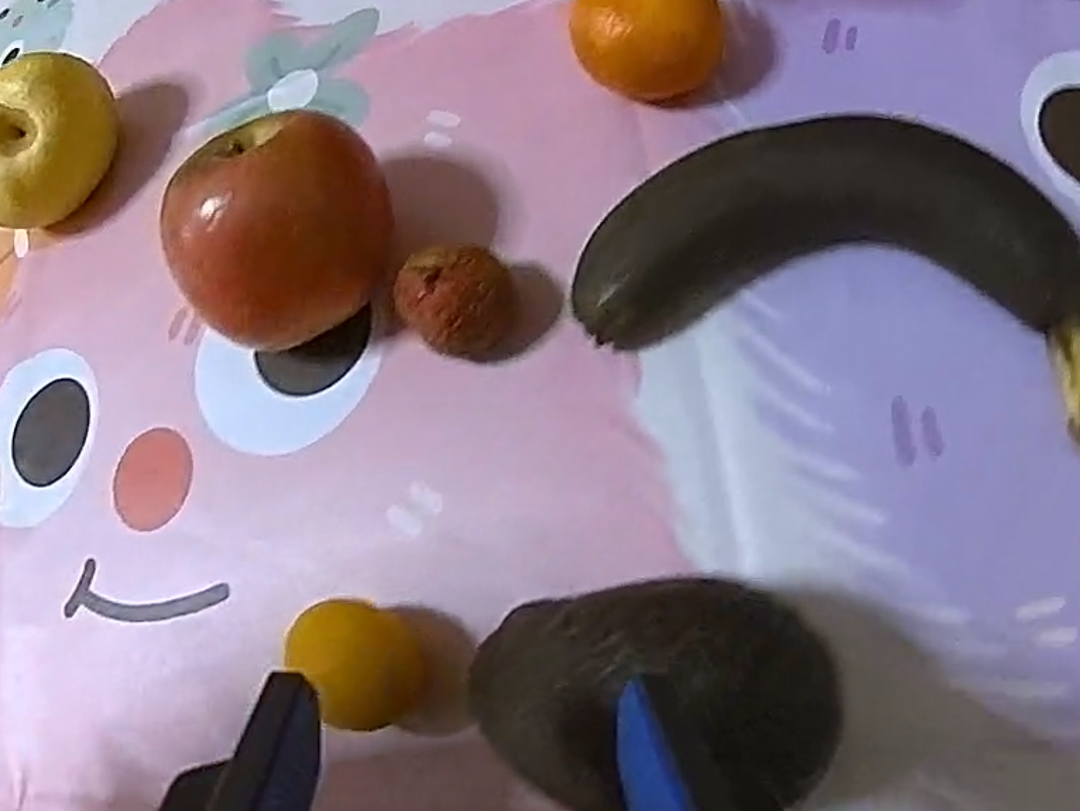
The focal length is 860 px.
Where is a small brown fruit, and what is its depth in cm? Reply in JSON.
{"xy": [452, 297], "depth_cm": 21.3}
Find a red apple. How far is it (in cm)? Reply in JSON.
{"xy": [280, 214], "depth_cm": 20.8}
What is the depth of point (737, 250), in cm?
20.1
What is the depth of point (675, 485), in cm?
20.5
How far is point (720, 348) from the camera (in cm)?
20.9
